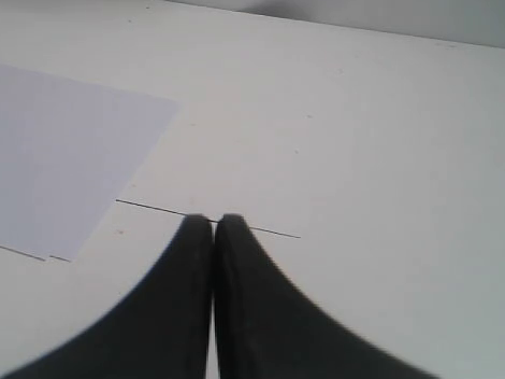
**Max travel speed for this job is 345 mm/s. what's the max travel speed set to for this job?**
The max travel speed is 345 mm/s.

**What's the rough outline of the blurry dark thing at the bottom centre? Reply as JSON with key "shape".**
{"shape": "triangular, narrowing towards the top"}

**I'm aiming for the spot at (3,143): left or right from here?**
I'd say left.

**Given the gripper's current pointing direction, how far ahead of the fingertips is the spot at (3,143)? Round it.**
31 cm along the approach axis.

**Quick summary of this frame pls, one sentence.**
A mostly bare, pale flat surface with a light lavender patch at the left, a few thin dark lines, and a blurry dark shape coming up from the bottom.

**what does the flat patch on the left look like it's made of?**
maybe paper or thin card, hard to be sure

